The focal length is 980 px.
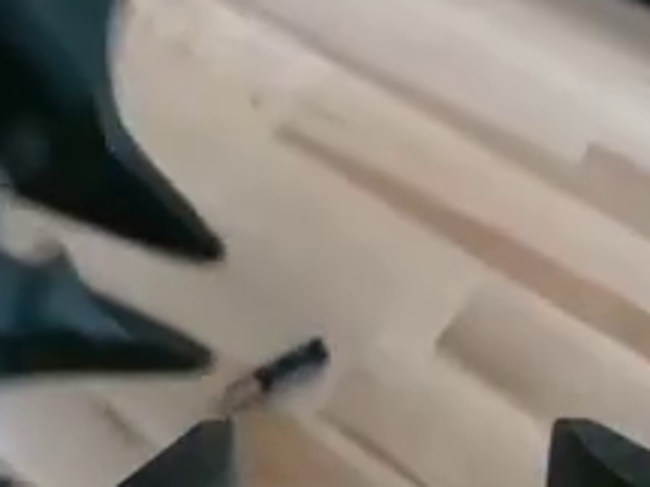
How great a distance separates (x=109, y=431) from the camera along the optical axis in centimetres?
38.7

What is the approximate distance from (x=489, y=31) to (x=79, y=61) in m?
0.254

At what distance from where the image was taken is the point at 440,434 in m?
0.374

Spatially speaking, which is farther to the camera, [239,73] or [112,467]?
[239,73]

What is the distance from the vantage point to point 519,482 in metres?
0.363

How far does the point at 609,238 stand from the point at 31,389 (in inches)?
9.58

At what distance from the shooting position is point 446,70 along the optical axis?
0.437 m

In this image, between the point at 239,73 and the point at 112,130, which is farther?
the point at 239,73

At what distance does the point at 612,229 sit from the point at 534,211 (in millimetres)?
32

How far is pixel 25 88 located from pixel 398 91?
0.231 meters

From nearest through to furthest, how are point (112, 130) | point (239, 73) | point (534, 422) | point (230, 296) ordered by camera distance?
1. point (112, 130)
2. point (534, 422)
3. point (230, 296)
4. point (239, 73)

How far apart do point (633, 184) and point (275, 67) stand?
0.541 ft

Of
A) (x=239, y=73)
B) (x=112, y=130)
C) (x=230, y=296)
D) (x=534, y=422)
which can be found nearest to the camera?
(x=112, y=130)

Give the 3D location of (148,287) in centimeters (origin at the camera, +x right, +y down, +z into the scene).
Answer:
(-7.4, 1.9, 41.2)

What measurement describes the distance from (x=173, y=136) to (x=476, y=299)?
0.504ft

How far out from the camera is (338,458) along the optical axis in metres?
0.374

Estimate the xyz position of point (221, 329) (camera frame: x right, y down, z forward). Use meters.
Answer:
(-0.043, 0.036, 0.401)

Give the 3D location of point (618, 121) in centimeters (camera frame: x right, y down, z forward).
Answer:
(12.4, -5.1, 41.8)

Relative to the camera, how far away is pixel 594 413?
0.371 meters

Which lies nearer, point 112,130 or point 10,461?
point 112,130

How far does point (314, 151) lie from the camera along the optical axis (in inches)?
16.89

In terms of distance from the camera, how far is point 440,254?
15.87 inches

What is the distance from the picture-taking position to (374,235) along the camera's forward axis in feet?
1.344
